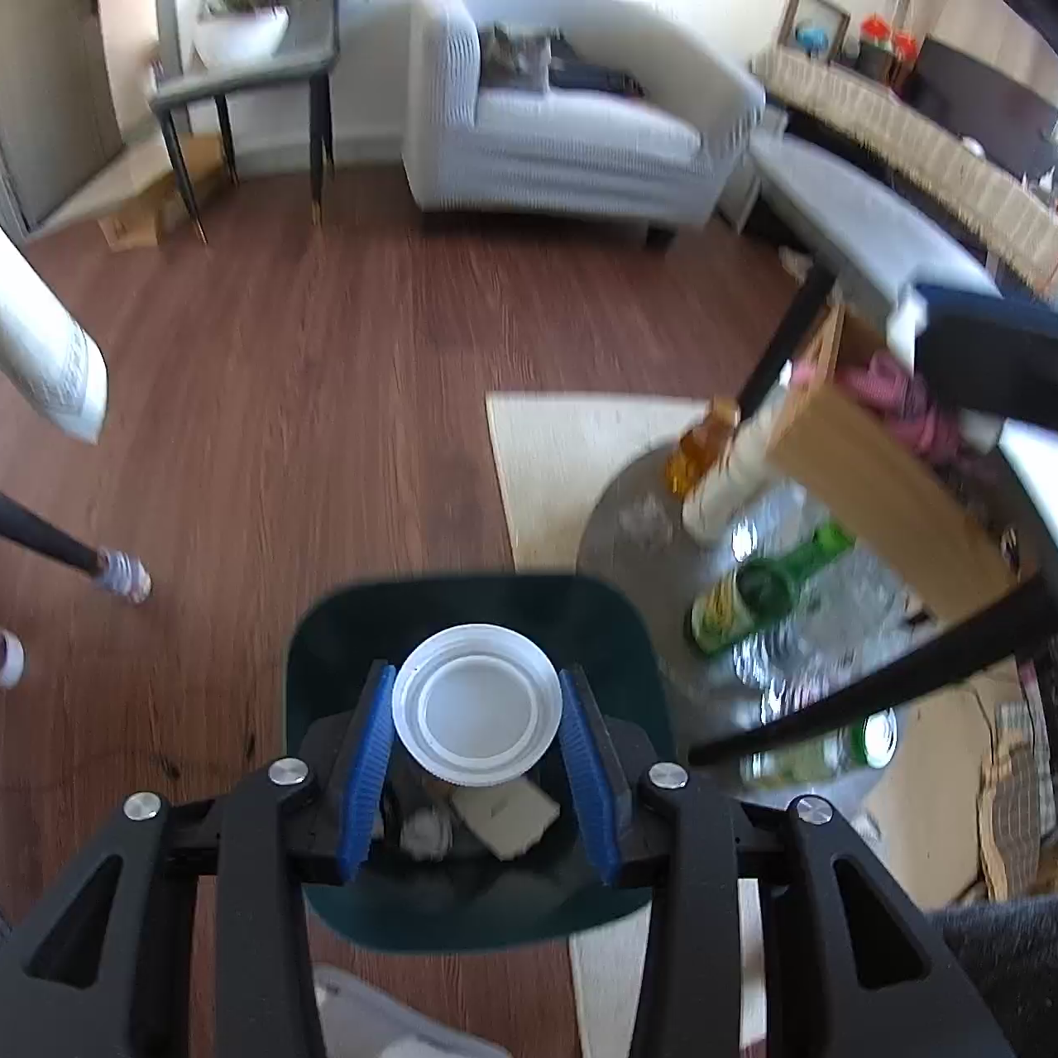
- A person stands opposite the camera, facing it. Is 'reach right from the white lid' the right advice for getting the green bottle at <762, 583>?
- no
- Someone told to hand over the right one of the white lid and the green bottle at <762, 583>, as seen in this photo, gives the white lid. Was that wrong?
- yes
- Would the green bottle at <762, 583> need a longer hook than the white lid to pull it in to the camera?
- yes
